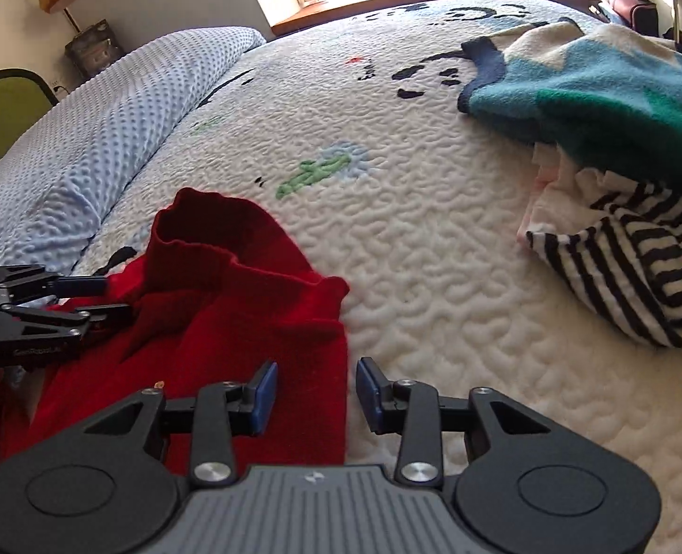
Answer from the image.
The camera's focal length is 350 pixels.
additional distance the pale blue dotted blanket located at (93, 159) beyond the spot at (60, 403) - 239 mm
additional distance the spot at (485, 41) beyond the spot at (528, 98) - 167 mm
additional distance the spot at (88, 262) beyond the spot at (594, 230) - 219 mm
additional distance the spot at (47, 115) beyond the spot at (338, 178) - 426 mm
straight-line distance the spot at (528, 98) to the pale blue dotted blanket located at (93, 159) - 544 mm
